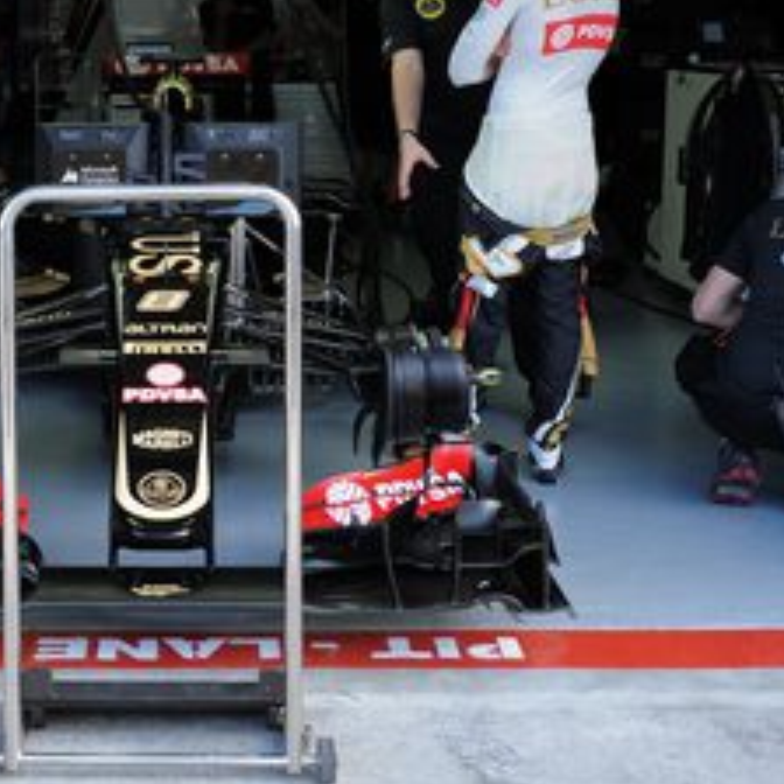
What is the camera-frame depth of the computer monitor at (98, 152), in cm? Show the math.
Edge pixels: (36, 152), (147, 152)
Physical span across the view ≈ 38.3 cm
Apparent span = 147 - 36 = 111 px
Focal length ≈ 1570 px
Depth = focal length · physical span / apparent span = 1570 · 38.3 / 111 = 541.7 cm
